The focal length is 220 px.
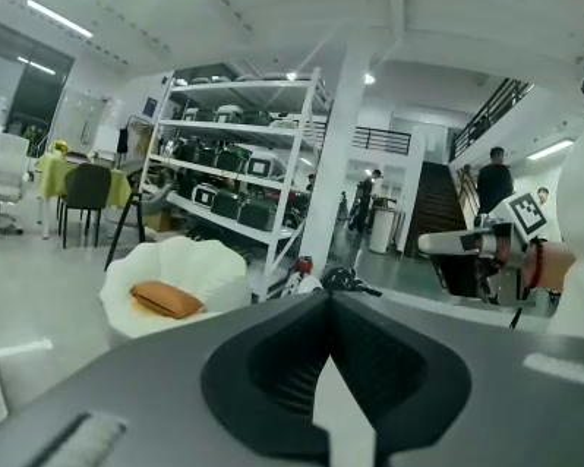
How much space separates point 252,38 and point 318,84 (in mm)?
1641

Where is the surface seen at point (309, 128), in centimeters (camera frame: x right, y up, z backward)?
(13.1, 87.7, -169.4)

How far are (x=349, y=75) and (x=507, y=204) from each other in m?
2.159

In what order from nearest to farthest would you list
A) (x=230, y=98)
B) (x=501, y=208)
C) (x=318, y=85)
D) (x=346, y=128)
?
(x=501, y=208) → (x=318, y=85) → (x=346, y=128) → (x=230, y=98)

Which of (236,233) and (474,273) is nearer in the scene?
(474,273)

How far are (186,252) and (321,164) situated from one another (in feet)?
4.333

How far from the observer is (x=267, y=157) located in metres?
1.766

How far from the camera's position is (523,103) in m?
1.763

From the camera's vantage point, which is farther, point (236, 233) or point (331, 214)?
point (236, 233)

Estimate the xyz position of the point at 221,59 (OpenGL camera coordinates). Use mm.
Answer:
(-1132, 2458, -2565)

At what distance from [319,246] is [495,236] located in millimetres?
1790

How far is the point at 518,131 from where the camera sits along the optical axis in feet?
6.973

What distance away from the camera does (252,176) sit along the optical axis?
176.7 cm

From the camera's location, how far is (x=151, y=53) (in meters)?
2.728

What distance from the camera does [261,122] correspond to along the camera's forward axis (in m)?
1.818

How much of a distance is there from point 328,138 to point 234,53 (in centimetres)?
202.7

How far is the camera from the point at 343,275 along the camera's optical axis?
1.920 metres

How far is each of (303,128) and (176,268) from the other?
1328 mm

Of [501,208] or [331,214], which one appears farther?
[331,214]

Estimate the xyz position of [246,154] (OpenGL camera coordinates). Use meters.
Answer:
(-0.427, 0.702, -1.914)

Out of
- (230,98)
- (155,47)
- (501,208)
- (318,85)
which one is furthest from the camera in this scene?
(155,47)

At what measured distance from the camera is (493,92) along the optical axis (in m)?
2.890

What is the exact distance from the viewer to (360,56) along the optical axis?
1.668 m
